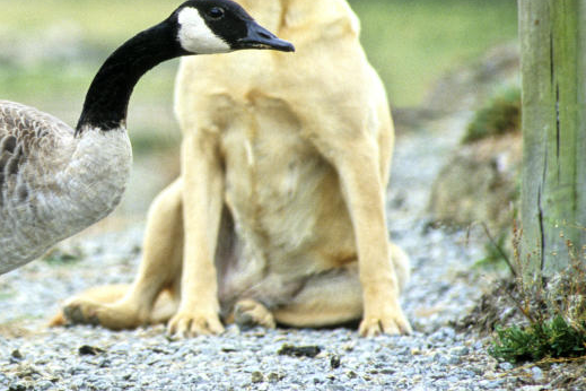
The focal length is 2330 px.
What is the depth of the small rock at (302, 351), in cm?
1305.5
